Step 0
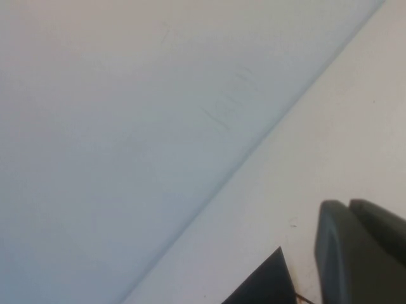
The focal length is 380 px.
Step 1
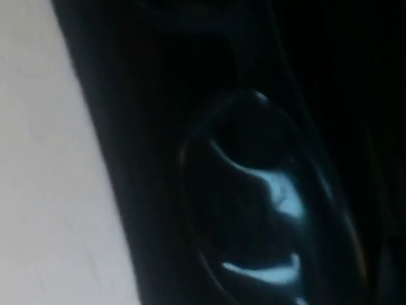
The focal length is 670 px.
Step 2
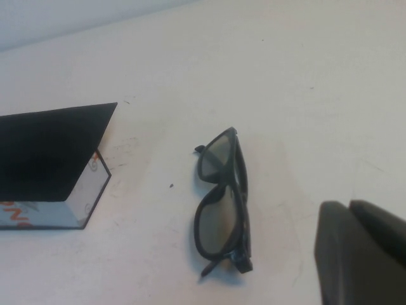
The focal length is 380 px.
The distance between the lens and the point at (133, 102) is 48.7 cm.
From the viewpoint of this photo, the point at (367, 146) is 33.4 cm away.
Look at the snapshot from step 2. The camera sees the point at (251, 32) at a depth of 56.4 cm.
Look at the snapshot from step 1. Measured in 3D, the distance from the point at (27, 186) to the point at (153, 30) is 6.5 cm.
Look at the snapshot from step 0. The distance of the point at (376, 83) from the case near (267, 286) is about 34.1 cm.
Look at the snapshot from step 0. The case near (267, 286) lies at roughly 42.5 cm from the camera.
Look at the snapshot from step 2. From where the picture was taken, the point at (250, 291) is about 25.6 cm away.
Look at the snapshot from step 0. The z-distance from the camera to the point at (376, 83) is 56.3 cm.
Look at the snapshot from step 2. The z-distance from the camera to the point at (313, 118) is 37.9 cm.
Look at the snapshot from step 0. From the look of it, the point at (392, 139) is 45.8 cm from the camera.
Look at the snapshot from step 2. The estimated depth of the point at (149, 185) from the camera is 36.0 cm.
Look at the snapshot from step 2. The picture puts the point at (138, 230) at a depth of 32.0 cm.
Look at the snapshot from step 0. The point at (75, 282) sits 91.6 cm from the camera.
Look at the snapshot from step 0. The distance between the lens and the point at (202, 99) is 77.1 cm.
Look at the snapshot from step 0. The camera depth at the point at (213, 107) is 78.2 cm.
